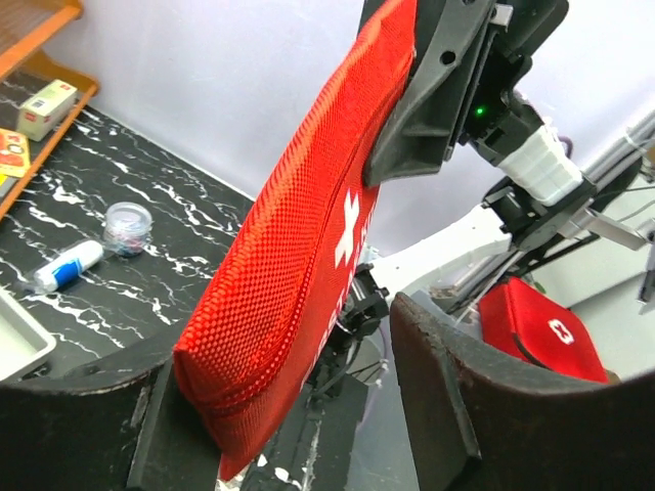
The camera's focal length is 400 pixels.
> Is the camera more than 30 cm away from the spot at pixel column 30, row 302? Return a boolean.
true
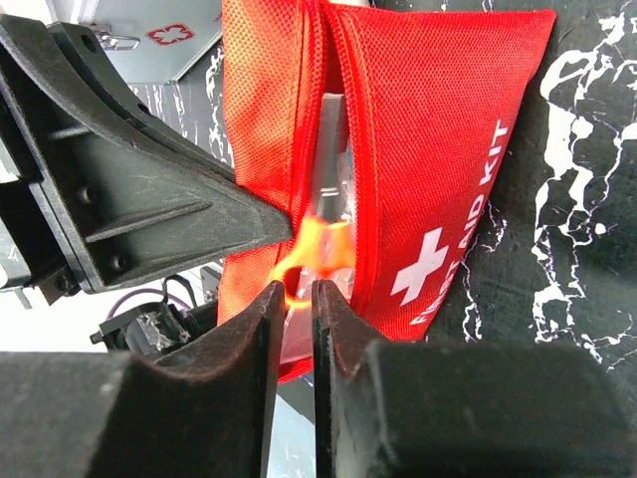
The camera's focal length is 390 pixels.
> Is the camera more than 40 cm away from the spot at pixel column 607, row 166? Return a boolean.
false
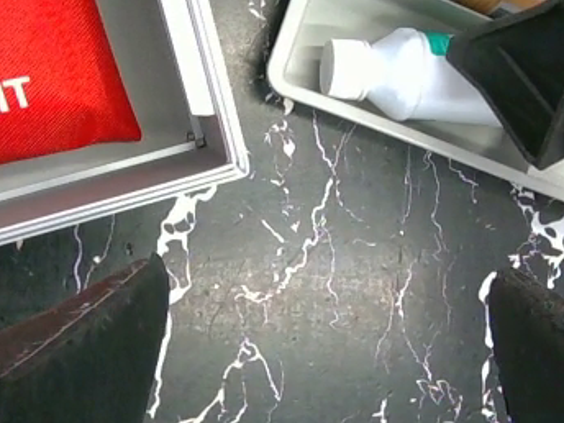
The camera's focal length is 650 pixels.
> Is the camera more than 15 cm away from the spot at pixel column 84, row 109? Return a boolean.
true
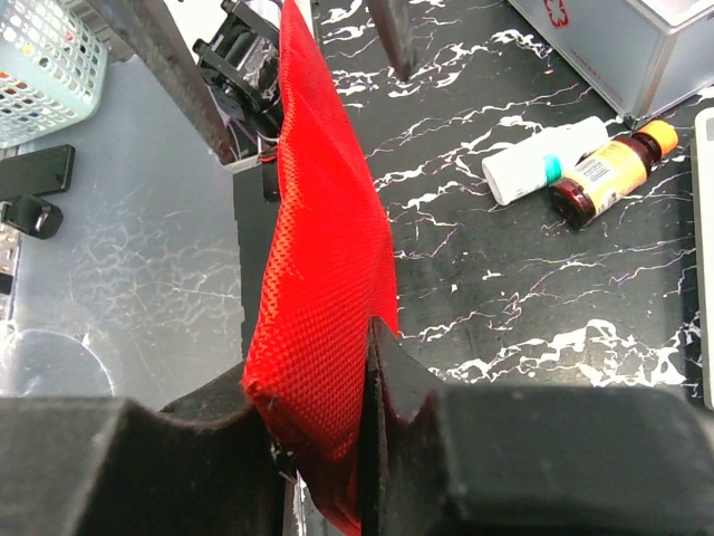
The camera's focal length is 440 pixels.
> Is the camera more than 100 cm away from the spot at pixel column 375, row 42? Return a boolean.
false
